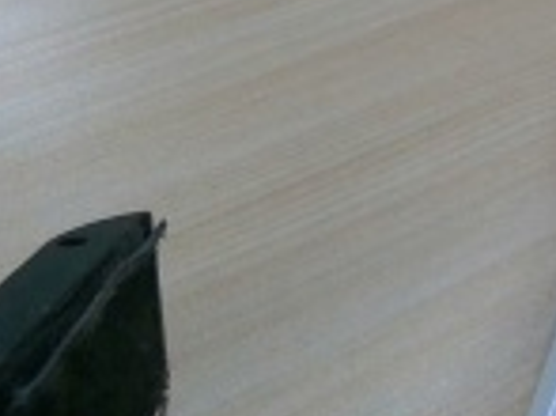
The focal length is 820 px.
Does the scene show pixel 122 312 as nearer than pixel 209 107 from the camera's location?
Yes

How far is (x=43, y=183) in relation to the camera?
19.3cm

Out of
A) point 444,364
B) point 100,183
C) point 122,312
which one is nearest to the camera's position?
point 122,312

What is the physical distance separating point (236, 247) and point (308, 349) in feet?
0.10

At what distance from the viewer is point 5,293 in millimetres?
82

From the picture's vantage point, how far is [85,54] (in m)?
0.22

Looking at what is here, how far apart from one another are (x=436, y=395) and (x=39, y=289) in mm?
94

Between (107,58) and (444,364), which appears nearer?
(444,364)

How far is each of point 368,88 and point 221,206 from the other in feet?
0.17

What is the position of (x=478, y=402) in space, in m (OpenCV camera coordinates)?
(0.038, 0.037, 0.152)

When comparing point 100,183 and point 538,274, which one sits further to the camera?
point 100,183

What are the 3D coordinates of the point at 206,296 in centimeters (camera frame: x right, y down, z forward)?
(-1.4, 1.8, 17.1)

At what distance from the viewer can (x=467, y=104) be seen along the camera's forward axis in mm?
205

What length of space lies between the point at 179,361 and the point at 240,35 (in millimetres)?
99

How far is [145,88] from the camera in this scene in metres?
0.21

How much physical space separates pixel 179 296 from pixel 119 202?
3.0cm

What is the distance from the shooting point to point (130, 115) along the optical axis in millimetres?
206

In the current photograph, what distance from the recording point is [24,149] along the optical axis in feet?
0.66

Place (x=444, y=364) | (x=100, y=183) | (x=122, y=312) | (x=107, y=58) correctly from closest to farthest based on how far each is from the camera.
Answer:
(x=122, y=312) < (x=444, y=364) < (x=100, y=183) < (x=107, y=58)

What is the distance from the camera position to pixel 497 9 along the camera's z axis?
0.754ft

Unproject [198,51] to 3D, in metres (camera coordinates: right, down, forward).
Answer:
(-0.020, -0.041, 0.221)

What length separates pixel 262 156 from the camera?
19.6cm

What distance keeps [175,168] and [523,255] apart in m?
0.08
